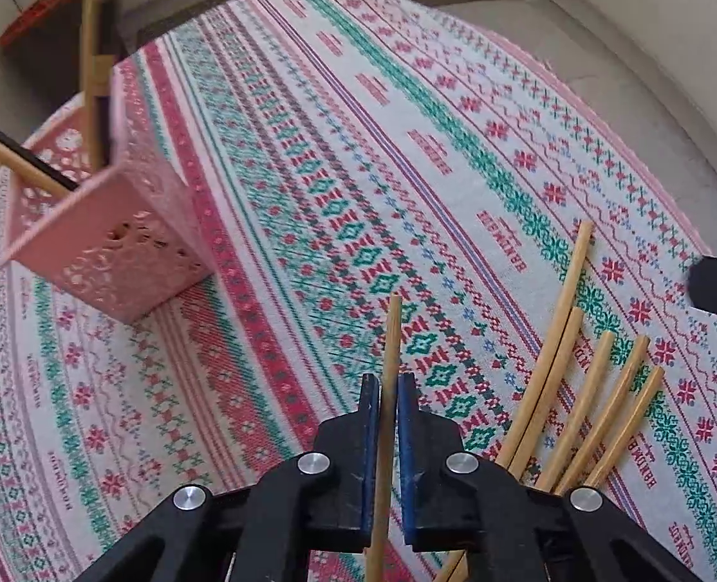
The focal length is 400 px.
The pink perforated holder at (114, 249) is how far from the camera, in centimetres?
15.7

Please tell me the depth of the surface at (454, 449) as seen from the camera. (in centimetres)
8.1

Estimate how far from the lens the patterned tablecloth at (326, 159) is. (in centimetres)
23.6

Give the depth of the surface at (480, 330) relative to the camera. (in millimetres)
191

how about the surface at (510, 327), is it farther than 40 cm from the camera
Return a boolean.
false

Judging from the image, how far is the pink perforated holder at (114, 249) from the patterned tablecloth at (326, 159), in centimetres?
13.7

